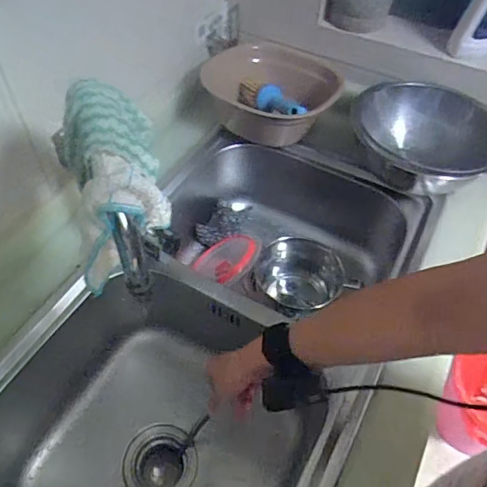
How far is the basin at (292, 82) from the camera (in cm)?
83.2
